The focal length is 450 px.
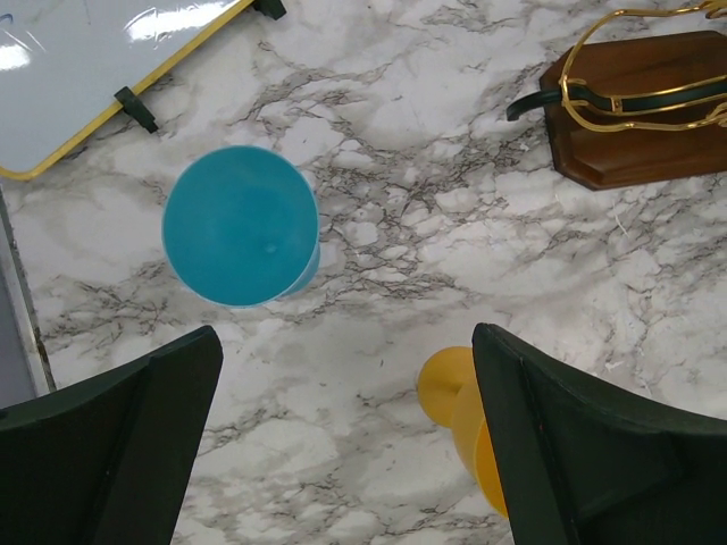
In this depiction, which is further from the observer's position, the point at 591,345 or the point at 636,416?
the point at 591,345

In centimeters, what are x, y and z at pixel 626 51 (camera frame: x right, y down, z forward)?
(24.5, -21.5, 41.7)

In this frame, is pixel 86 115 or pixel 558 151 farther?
pixel 558 151

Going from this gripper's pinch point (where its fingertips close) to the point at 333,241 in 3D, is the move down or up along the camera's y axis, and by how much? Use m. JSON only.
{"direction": "up", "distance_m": 0.052}

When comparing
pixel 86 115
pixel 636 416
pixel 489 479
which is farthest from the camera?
pixel 86 115

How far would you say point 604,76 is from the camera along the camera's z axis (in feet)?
1.350

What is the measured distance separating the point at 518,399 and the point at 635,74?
0.434 metres

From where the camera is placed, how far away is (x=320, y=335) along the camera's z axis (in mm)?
397

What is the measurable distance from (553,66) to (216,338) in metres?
0.415

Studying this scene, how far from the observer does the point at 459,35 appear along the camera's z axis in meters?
0.417

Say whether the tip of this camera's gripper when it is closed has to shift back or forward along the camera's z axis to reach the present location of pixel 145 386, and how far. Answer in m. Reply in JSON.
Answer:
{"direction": "back", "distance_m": 0.051}

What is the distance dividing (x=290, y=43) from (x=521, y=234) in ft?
0.905

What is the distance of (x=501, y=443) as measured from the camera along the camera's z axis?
122 mm

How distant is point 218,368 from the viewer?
149 millimetres

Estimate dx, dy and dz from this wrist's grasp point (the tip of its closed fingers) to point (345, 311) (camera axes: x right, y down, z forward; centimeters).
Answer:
(-1.2, 1.1, 25.0)

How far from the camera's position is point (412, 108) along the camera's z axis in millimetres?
411

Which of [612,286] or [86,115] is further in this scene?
[612,286]

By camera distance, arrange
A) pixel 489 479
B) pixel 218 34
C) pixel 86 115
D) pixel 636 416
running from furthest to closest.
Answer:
pixel 218 34, pixel 86 115, pixel 489 479, pixel 636 416

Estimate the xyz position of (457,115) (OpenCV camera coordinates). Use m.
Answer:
(0.084, -0.152, 0.414)

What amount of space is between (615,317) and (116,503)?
1.444 ft

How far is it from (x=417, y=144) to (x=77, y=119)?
0.929 feet

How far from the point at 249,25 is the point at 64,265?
0.267m

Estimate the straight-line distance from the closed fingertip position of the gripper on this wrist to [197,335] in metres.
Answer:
0.047

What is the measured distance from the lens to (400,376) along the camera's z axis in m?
0.402

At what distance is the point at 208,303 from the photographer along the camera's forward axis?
389 millimetres

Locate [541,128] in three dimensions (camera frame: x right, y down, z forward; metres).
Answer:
(0.165, -0.142, 0.421)

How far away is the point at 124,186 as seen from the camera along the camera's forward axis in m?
0.386
